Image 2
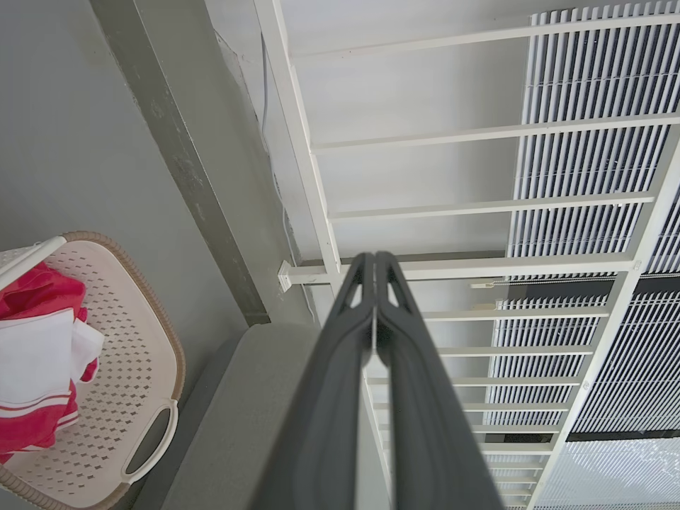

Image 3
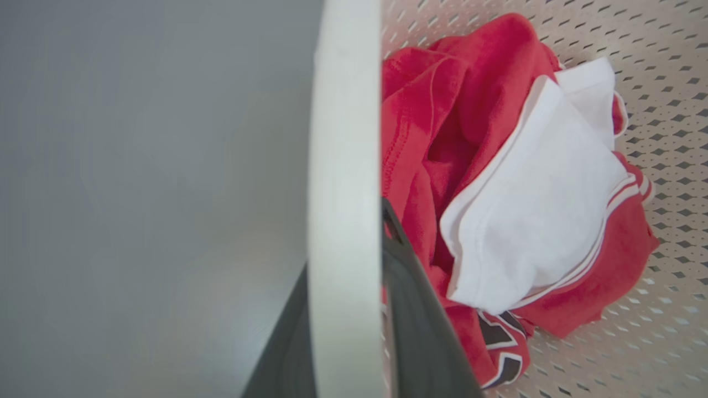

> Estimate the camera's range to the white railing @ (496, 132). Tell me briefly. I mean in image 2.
0.702 meters, roughly.
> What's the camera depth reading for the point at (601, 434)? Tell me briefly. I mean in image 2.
Estimated at 1.431 meters.
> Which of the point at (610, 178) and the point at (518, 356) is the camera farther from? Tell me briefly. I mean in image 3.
The point at (610, 178) is further away.
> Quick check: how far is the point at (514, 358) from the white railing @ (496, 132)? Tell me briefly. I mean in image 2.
Approximately 0.835 meters.
